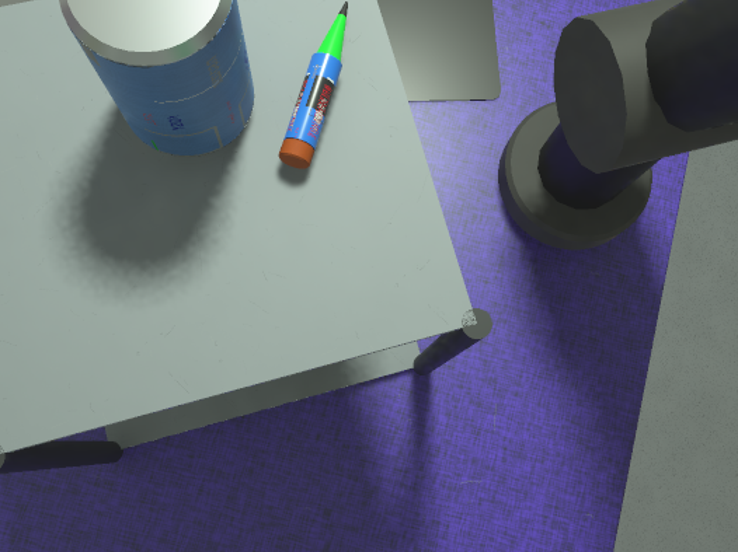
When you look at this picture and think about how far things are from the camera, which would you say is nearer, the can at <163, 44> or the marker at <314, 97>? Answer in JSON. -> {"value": "can"}
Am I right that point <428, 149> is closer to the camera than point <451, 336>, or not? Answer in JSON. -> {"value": false}
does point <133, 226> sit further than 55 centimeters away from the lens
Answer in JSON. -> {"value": false}
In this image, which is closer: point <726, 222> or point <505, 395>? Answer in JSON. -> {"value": "point <505, 395>"}
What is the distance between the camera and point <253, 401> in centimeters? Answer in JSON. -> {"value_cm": 60.7}
